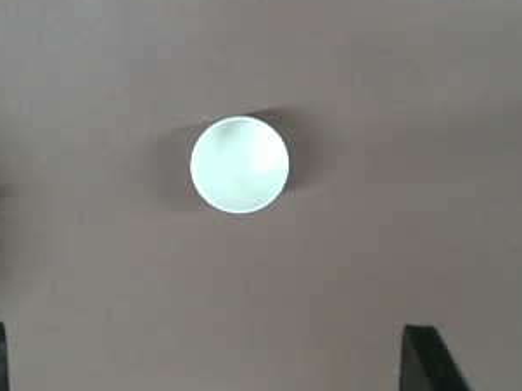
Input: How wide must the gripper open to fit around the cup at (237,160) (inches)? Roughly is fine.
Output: 3 inches
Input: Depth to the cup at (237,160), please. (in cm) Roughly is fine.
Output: 57 centimeters
